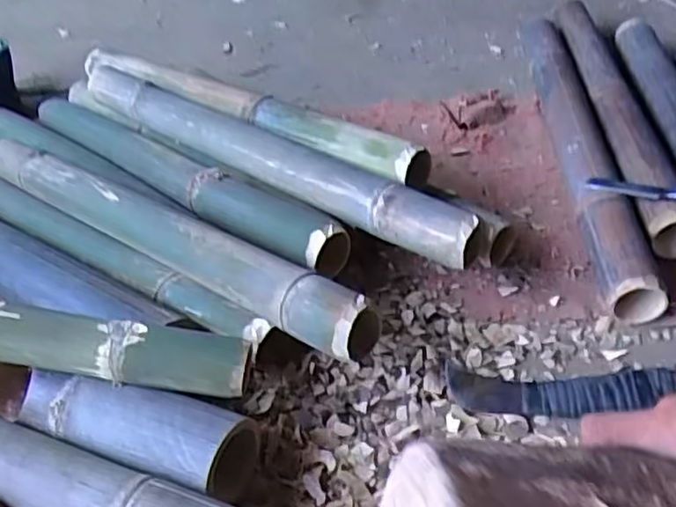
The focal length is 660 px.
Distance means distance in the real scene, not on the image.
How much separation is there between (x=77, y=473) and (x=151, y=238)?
0.888 ft

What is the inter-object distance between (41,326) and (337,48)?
2.761ft

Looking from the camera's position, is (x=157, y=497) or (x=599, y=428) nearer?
(x=599, y=428)

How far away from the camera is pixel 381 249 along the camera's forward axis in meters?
0.75

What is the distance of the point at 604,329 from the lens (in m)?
0.64

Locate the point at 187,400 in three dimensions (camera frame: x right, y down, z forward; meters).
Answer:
(-0.125, 0.122, 0.547)

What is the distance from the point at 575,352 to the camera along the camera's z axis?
2.071ft

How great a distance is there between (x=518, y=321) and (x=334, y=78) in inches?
26.28

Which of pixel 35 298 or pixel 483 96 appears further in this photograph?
pixel 483 96

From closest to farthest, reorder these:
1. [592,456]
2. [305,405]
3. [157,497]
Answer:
[592,456], [157,497], [305,405]

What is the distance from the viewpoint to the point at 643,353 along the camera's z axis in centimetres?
62.2

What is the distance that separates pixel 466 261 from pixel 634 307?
16.3cm

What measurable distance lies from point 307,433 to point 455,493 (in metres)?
0.35

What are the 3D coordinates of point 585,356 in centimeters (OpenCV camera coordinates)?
(23.6, 9.8, 62.6)

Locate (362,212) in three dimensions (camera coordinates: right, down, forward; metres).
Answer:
(0.025, -0.043, 0.688)

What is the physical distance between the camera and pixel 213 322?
648mm

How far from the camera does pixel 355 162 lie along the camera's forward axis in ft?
2.41

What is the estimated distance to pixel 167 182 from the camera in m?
0.81

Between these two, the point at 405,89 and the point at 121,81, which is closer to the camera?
the point at 121,81

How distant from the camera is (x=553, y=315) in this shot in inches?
26.14

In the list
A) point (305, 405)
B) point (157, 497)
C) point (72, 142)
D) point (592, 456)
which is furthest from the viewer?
point (72, 142)

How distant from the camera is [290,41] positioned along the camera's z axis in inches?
51.02

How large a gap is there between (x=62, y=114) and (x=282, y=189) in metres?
0.46
